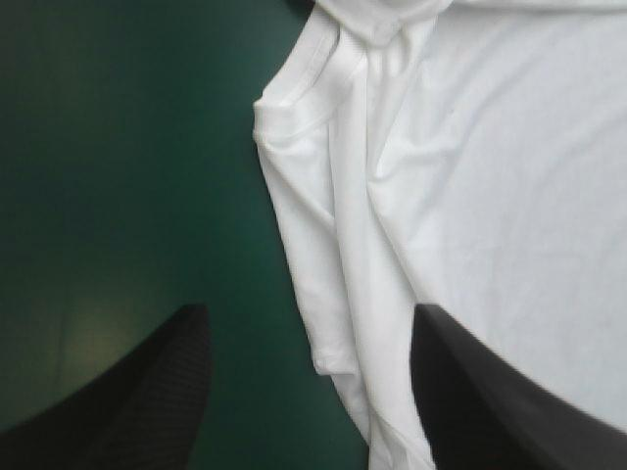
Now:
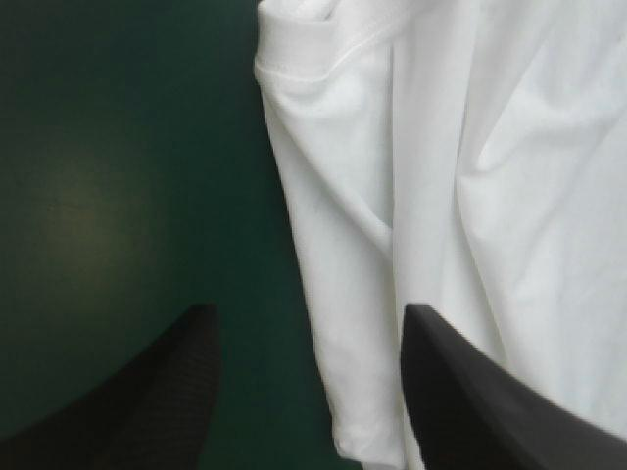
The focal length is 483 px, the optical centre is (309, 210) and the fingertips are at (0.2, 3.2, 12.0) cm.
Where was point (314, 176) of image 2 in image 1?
[289, 190]
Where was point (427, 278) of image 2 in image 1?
[359, 243]
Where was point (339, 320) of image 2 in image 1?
[309, 276]
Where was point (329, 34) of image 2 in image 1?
[290, 114]
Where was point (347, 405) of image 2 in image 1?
[319, 334]
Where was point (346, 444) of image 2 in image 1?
[320, 361]
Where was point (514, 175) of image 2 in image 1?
[399, 181]
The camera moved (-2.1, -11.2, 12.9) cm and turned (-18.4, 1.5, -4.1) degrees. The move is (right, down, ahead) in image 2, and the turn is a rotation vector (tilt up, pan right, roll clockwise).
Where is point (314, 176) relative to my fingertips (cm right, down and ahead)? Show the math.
Same point in image 1: (289, 190)
Lens distortion: small
Without the rotation = (289, 190) rotated by (18.4, -1.5, 4.1) degrees = (282, 25)
Parallax in y = 25 − 176 = -151 px
Pixels from centre = 25 − 210 = -185 px
Depth = (focal length × move down − pixels from centre × move ahead) / parallax = (483 × (-11.2) − (-185) × 12.9) / (-151) = (-5409.6 − (-2386.5)) / (-151) = -3023.1 / (-151) = 20.0 cm
Right of the camera = (x − centre x) × depth / focal length = (314 − 309) × 20.0 / 483 = 0.2 cm
Down from the camera = (y − centre y) × depth / focal length = (176 − 210) × 20.0 / 483 = -1.4 cm
Offset = (right, down, depth) − fingertips = (0.2, -1.4, 20.0) − (0.2, 3.2, 12.0) = (0.0, -4.6, 8.0) cm
Between the fingers? no
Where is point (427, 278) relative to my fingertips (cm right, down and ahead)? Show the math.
Same point in image 1: (359, 243)
Lens distortion: small
Without the rotation = (359, 243) rotated by (18.4, -1.5, 4.1) degrees = (351, 89)
Parallax in y = 89 − 278 = -189 px
Pixels from centre = 89 − 210 = -121 px
Depth = (focal length × move down − pixels from centre × move ahead) / parallax = (483 × (-11.2) − (-121) × 12.9) / (-189) = (-5409.6 − (-1560.9)) / (-189) = -3848.7 / (-189) = 20.4 cm
Right of the camera = (x − centre x) × depth / focal length = (427 − 309) × 20.4 / 483 = 5.0 cm
Down from the camera = (y − centre y) × depth / focal length = (278 − 210) × 20.4 / 483 = 2.9 cm
Offset = (right, down, depth) − fingertips = (5.0, 2.9, 20.4) − (0.2, 3.2, 12.0) = (4.8, -0.3, 8.4) cm
Between the fingers? no
